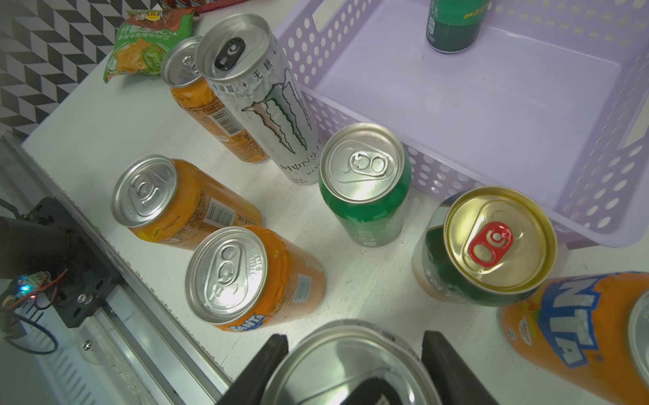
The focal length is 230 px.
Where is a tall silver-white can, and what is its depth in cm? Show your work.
Pixel: (266, 105)
Opposite edges: (239, 120), (296, 84)
Size in the image = √((296 - 239)² + (120 - 84)²) = 67 px
Physical size ≈ 4.9 cm
Distance = focal length · physical size / size in the image = 230 · 4.9 / 67 = 16.8 cm
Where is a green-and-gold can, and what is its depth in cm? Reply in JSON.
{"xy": [491, 245], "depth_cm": 11.8}
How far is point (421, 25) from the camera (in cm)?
31.6
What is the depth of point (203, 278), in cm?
13.4
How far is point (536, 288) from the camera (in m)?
0.112
